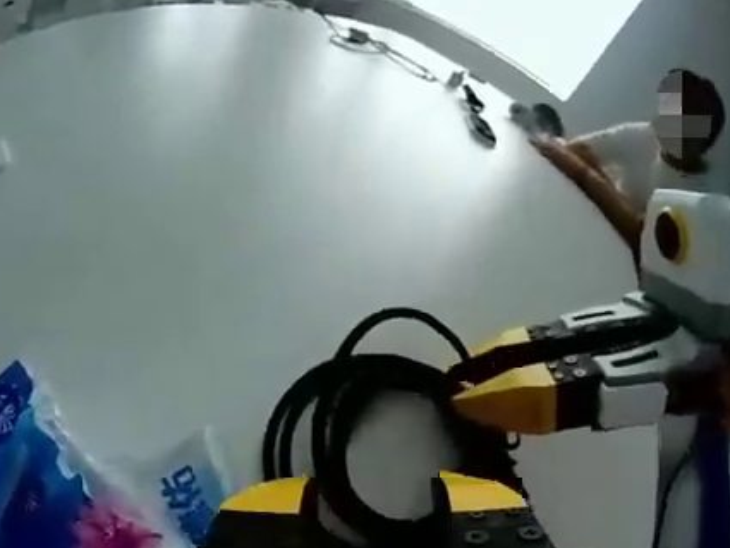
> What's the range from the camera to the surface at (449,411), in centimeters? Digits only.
17.8
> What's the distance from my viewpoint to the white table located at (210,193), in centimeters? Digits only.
21.8
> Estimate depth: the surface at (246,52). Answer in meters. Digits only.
0.448
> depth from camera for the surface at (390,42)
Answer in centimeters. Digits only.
103.4
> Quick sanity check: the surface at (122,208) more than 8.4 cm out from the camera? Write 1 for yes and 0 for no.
1
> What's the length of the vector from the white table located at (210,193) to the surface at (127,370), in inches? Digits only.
5.1
